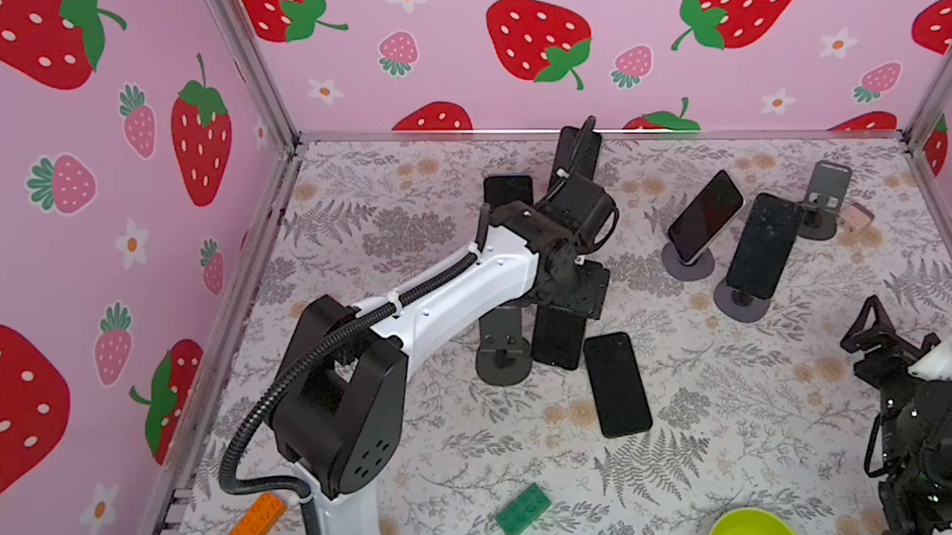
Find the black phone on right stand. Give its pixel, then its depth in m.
(766, 241), 0.938 m
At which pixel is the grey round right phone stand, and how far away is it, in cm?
(748, 308), 100.3 cm
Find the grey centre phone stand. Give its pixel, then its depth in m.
(684, 273), 1.039 m
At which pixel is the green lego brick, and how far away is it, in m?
(514, 520), 0.808 m
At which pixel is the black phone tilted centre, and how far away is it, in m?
(719, 195), 0.972 m
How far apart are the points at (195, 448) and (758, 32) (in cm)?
105.0
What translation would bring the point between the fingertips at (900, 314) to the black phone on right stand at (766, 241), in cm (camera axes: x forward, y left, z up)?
11.1, 13.4, 8.3
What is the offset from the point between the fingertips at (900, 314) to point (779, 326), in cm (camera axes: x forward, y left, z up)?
16.0, 9.9, -4.7
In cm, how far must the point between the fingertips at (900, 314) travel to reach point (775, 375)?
19.6
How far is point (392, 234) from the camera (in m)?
1.098
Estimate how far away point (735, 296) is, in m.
1.019
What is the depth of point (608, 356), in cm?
95.2
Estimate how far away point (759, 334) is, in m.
0.979
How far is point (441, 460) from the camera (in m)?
0.865
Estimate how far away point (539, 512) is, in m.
0.819
